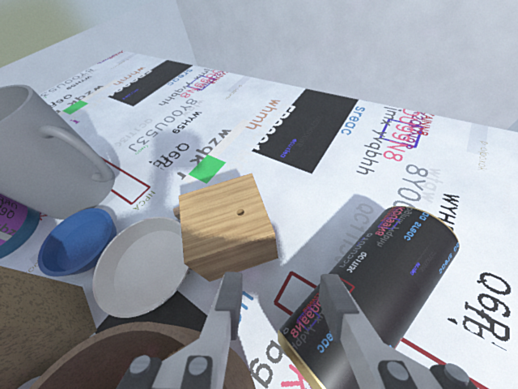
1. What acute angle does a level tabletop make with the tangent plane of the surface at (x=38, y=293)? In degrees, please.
90 deg.
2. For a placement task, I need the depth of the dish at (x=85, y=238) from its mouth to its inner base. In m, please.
0.011 metres.
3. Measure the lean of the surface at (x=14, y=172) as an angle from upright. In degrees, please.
1 deg.
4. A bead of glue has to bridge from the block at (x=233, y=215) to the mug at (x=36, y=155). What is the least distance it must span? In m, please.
0.108 metres.
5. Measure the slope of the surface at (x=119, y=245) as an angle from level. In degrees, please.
64 deg.
